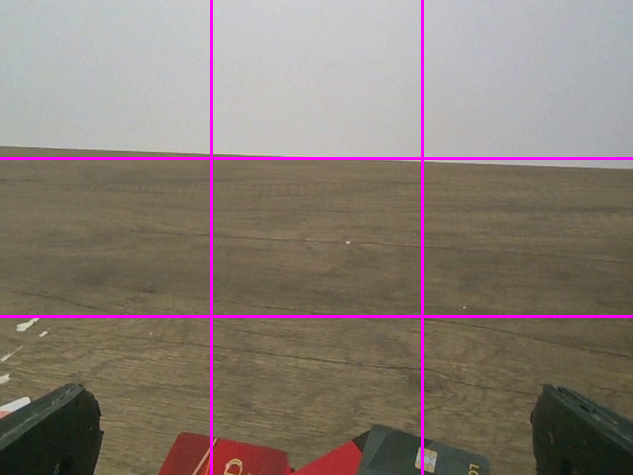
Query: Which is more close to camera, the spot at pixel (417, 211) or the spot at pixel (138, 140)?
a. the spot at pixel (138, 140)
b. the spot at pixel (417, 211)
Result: b. the spot at pixel (417, 211)
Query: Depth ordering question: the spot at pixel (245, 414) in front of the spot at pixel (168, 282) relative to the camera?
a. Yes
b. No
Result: a. Yes
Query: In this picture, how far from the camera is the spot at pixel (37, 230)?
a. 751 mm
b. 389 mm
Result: b. 389 mm
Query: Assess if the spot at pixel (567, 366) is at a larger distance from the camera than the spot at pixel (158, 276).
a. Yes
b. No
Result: b. No
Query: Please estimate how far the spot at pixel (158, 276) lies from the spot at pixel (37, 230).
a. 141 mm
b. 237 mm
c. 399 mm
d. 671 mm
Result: a. 141 mm
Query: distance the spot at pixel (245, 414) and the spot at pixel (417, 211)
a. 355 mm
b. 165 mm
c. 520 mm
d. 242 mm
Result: d. 242 mm
